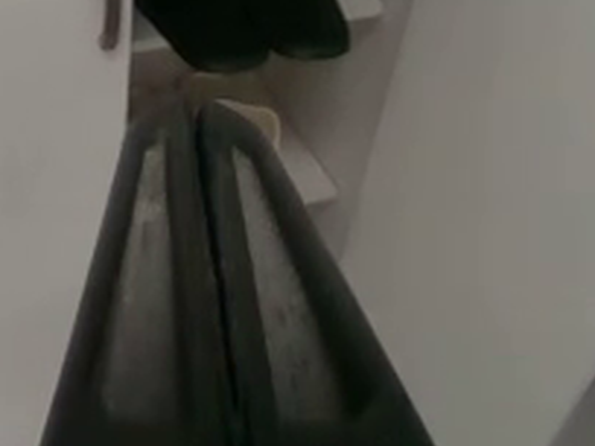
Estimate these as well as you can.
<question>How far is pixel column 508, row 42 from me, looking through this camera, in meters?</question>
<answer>0.733 meters</answer>
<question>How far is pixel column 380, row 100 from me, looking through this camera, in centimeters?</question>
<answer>89.4 centimeters</answer>
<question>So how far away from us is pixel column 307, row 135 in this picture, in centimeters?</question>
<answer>104.0 centimeters</answer>
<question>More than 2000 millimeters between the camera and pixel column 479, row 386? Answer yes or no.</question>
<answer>No</answer>
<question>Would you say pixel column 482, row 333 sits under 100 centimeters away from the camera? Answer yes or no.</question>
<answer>Yes</answer>
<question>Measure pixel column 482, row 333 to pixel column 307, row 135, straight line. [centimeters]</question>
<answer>29.7 centimeters</answer>
